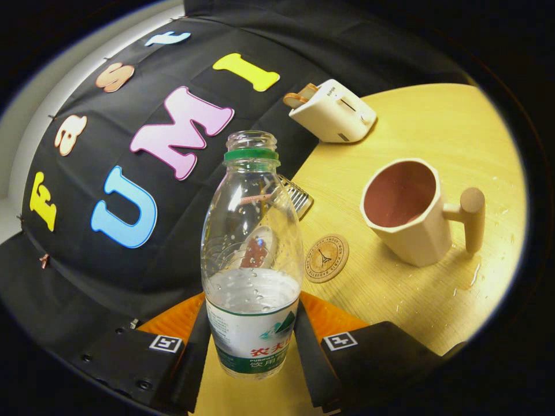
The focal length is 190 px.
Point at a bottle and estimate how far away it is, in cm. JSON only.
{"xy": [250, 243], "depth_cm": 9.3}
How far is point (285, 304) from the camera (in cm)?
9.3
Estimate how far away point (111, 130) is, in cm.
51.3
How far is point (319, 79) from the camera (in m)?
0.583
